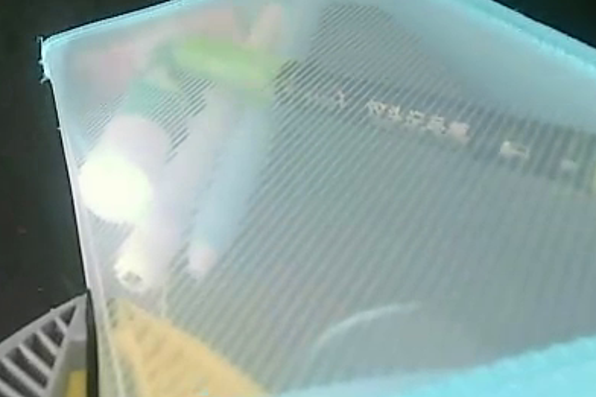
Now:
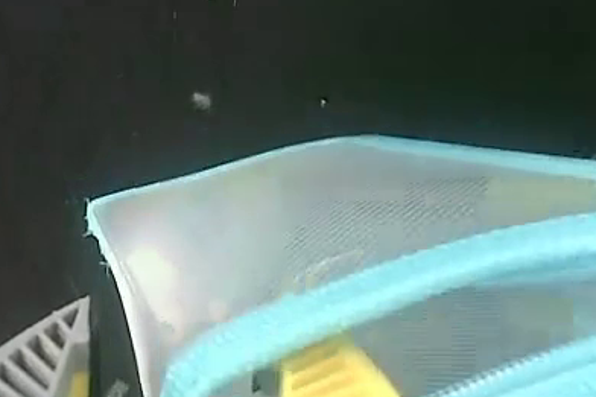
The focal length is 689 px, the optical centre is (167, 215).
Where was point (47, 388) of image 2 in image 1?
on the gripper
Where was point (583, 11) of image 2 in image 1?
out of view
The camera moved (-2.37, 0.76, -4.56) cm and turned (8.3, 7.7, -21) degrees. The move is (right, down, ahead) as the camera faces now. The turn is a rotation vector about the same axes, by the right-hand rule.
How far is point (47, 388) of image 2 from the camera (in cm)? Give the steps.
Same point in image 1: it moves with the camera, so can't triangulate
Depth ≈ 10.8 cm
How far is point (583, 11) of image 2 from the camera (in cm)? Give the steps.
Same point in image 1: out of view, so can't triangulate
Depth ≈ 31.8 cm
